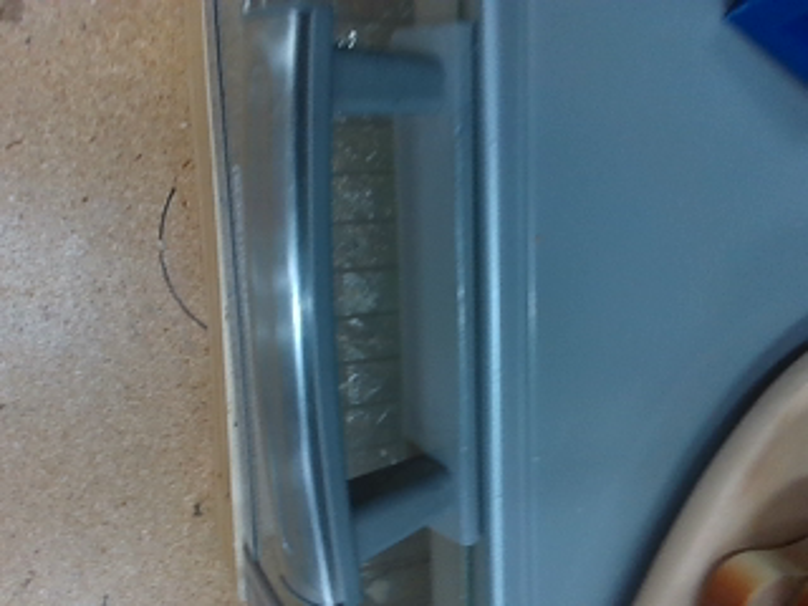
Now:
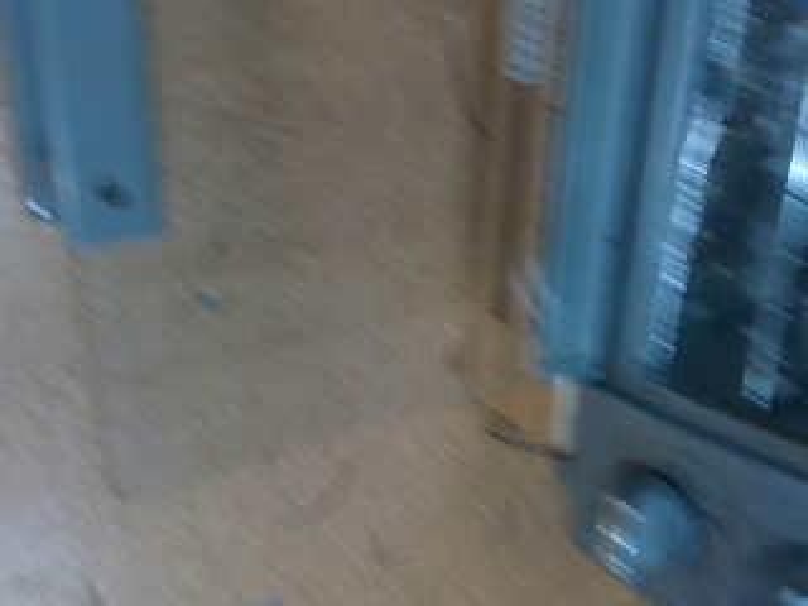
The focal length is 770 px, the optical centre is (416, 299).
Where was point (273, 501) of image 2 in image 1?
out of view
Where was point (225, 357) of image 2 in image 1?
out of view
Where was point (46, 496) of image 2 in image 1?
out of view
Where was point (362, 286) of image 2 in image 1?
[96, 448]
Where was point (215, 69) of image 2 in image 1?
out of view
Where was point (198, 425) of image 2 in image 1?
out of view
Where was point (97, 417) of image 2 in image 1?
out of view
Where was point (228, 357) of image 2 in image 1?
out of view
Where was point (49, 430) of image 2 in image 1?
out of view
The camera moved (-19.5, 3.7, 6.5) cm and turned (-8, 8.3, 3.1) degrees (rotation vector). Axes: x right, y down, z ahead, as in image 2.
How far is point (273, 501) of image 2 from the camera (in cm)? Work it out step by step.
Same point in image 1: out of view, so can't triangulate
Estimated depth ≈ 32.8 cm
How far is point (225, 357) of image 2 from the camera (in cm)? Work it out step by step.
Same point in image 1: out of view, so can't triangulate
Estimated depth ≈ 29.2 cm
